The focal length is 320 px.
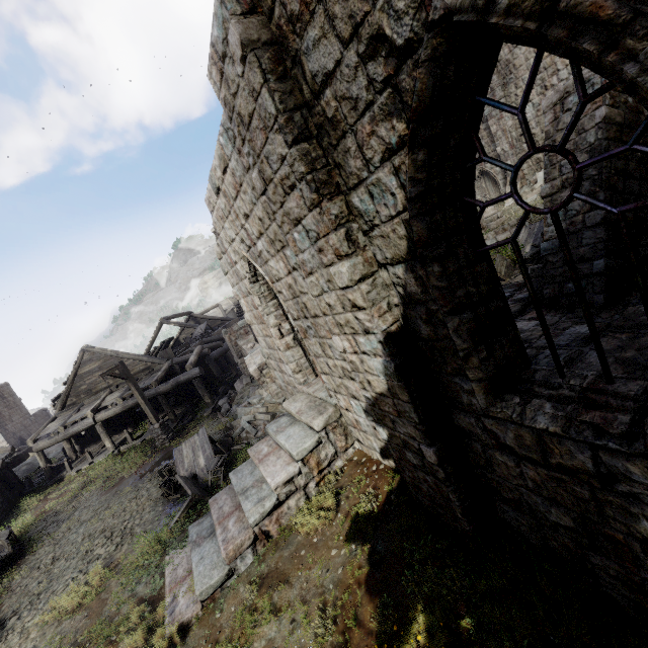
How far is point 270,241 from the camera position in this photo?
632cm

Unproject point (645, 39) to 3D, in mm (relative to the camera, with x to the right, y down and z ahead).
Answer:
(1425, -1259, 1437)

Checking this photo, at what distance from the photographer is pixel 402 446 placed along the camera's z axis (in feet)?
16.2

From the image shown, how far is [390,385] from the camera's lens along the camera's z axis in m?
4.30

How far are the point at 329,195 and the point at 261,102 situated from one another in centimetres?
125

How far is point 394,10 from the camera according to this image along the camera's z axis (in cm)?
229

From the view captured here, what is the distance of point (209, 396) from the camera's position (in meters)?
18.5

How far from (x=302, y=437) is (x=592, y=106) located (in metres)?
9.20

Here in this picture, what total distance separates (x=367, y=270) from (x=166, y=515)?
1057 centimetres

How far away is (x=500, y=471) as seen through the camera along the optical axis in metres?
3.85

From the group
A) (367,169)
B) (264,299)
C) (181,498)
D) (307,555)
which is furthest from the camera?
(181,498)

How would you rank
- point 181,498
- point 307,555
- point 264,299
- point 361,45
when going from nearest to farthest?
point 361,45 → point 307,555 → point 264,299 → point 181,498

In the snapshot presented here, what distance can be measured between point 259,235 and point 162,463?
495 inches

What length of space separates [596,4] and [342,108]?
2062 millimetres

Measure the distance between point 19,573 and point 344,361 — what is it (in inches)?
551

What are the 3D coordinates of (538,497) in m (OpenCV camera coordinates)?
(2.33, 1.89, 3.52)

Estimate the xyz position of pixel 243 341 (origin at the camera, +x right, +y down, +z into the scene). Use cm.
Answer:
(-408, 90, 1641)

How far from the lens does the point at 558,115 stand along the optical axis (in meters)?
7.09

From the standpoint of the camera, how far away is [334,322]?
15.8 ft

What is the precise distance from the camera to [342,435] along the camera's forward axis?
7883 mm

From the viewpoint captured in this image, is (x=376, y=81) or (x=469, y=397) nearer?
(x=376, y=81)

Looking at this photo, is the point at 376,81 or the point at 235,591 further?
the point at 235,591

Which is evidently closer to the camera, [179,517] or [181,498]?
[179,517]
